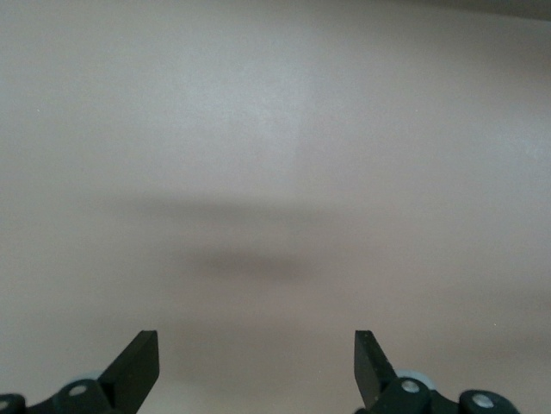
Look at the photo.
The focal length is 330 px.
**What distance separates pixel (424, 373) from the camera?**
Somewhere near 62.3 centimeters.

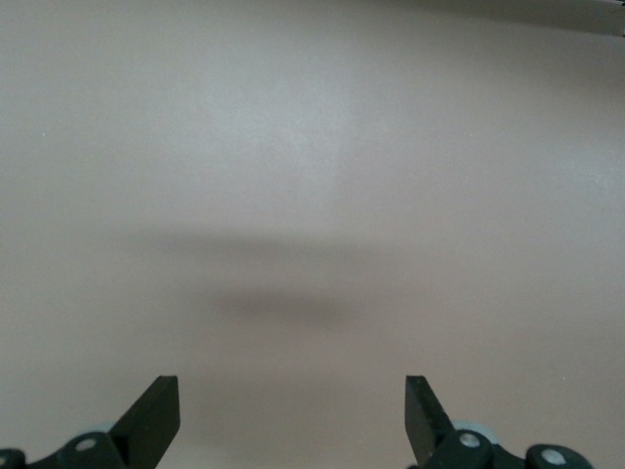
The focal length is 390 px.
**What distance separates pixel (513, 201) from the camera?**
Somewhere near 56.6 centimeters.

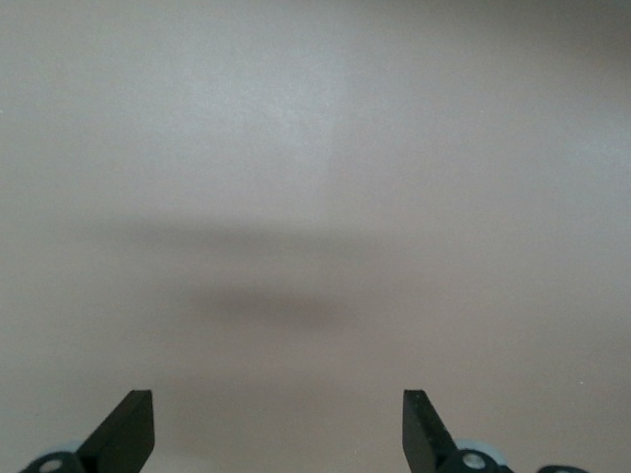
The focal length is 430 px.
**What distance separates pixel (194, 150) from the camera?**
Somewhere near 51.0 centimeters.

